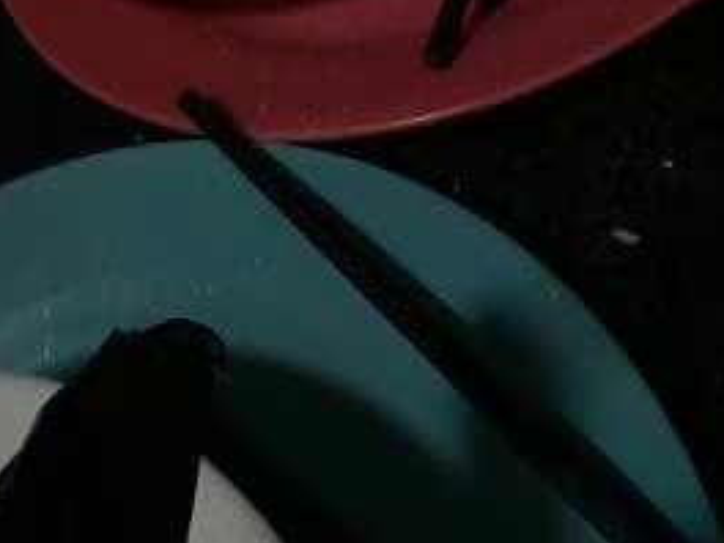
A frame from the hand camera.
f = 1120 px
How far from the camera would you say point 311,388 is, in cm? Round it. 19
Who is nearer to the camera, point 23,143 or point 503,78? point 503,78
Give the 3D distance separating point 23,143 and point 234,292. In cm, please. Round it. 8
